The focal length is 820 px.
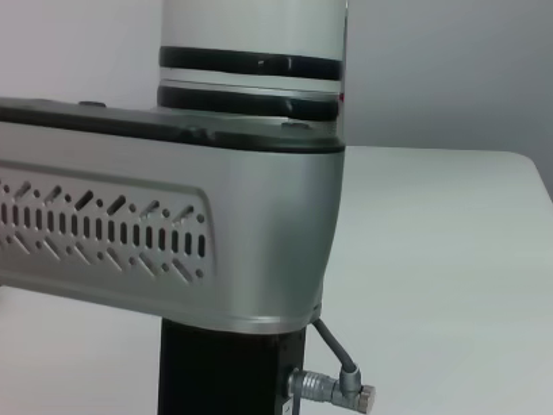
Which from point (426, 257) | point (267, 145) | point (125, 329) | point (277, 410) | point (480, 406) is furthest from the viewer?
point (426, 257)

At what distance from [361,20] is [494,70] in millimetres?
149

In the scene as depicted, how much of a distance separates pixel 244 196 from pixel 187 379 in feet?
0.19

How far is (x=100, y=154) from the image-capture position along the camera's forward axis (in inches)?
7.51

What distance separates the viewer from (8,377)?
1.594 feet

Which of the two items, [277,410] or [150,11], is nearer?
[277,410]

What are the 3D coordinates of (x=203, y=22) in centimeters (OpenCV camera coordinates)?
(-1.7, -4.4, 19.8)

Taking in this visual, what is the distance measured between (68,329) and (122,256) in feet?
1.18

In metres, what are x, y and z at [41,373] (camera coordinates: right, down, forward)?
(-0.139, 0.099, 0.490)

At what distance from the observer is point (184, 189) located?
185 mm

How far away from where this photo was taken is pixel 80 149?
19.3 centimetres

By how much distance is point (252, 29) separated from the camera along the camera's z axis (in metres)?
0.20

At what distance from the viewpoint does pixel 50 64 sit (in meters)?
0.86

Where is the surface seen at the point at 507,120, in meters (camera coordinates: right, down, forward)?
(0.247, -0.093, 0.887)

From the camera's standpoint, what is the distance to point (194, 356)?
0.689 ft

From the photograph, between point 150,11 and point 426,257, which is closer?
point 426,257

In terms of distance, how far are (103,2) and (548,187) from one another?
51.2cm

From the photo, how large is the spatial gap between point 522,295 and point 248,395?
0.40 metres

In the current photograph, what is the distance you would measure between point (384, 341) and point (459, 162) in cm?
32.5

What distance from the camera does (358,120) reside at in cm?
89.1

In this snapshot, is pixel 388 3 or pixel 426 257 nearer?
pixel 426 257

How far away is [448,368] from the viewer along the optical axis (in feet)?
1.61

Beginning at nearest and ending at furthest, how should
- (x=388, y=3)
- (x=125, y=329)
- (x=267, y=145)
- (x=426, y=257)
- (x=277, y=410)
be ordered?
(x=267, y=145) < (x=277, y=410) < (x=125, y=329) < (x=426, y=257) < (x=388, y=3)
